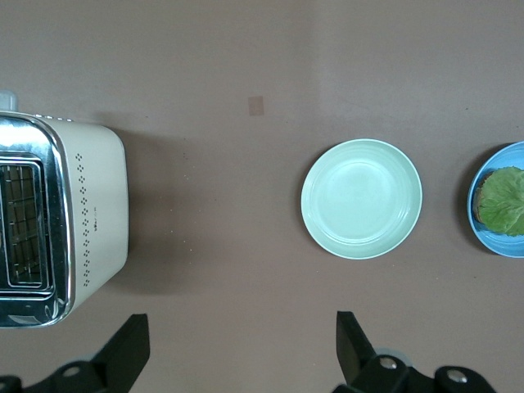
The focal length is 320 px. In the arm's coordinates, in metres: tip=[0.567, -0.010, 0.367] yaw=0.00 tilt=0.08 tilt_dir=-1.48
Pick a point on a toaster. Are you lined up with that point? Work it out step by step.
Toaster: pixel (64, 228)
Where the gripper would land: (256, 199)
Gap right in the image ≈ -0.213 m
Gap up in the image ≈ 0.002 m
Image right, in the arm's axes = (cos(yaw), sin(yaw)) = (cos(0.00), sin(0.00)) = (1.000, 0.000)
Image up, in the arm's axes = (-sin(yaw), cos(yaw)) = (0.000, 1.000)
Move = gap right * image right + gap up * image up = -0.213 * (1.000, 0.000) + 0.002 * (0.000, 1.000) = (-0.213, 0.002) m
Target = tip + move = (0.567, -0.010) + (-0.213, 0.002) = (0.354, -0.008) m
Distance to move = sqrt((-0.213)^2 + 0.002^2) = 0.213 m
Lined up (within 0.02 m)? 0.213 >= 0.02, so no
